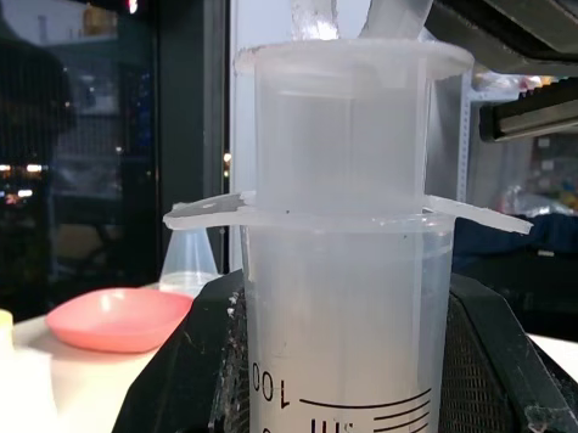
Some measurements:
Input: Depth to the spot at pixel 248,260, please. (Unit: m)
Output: 0.080
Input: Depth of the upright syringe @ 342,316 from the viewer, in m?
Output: 0.072
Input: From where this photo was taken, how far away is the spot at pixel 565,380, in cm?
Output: 6.4
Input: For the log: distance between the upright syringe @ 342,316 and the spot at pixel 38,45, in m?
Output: 1.047
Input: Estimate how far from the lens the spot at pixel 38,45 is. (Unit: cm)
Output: 93.4
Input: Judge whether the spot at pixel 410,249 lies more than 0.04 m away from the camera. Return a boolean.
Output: True
